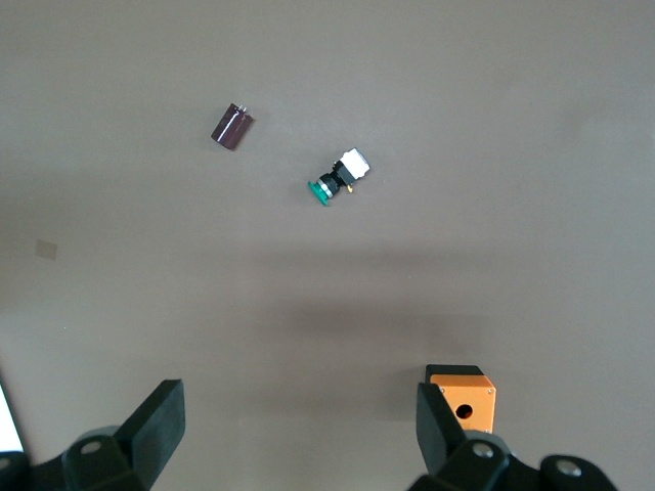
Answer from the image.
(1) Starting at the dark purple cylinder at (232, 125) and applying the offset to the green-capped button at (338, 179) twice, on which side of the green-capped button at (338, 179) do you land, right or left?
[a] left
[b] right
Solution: [b]
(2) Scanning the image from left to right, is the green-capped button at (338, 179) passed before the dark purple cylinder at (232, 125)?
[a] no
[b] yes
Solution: [a]
